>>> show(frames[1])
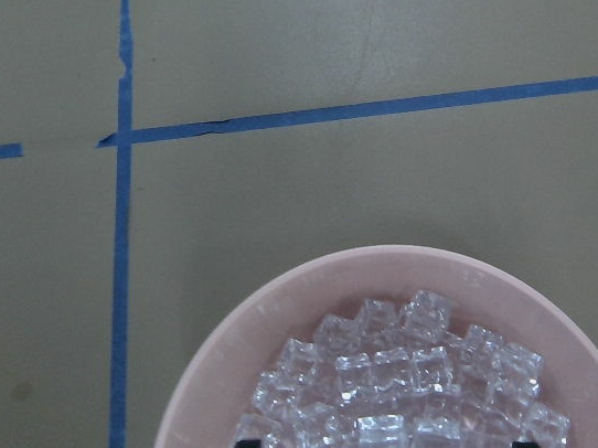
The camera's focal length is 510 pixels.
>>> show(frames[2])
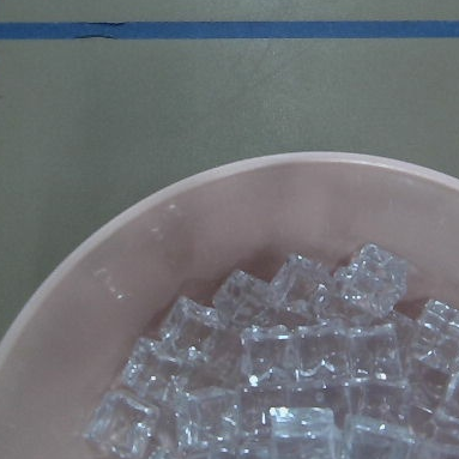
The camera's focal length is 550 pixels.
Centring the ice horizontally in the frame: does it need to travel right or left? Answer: right
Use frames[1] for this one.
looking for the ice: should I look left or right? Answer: right
